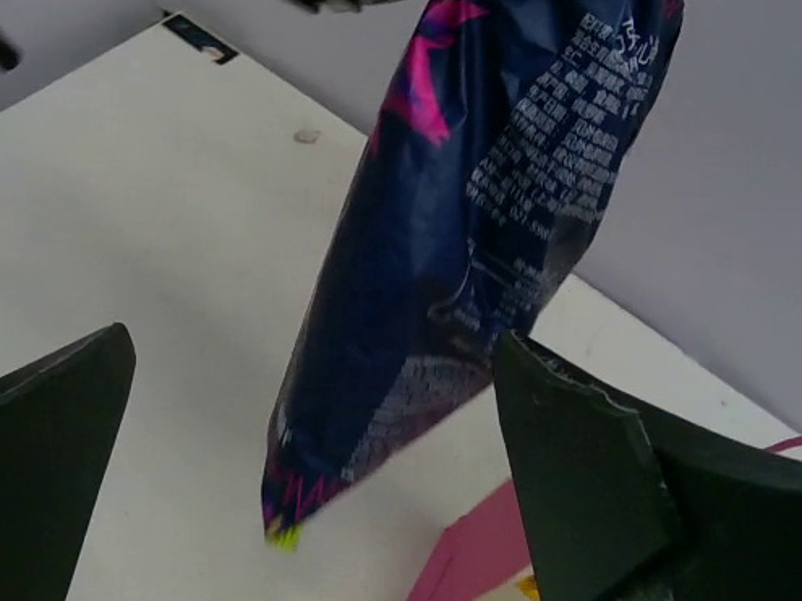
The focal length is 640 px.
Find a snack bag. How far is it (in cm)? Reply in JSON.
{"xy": [525, 86], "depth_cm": 17.4}
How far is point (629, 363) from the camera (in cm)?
61.2
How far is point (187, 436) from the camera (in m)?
0.534
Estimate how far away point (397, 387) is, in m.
0.203
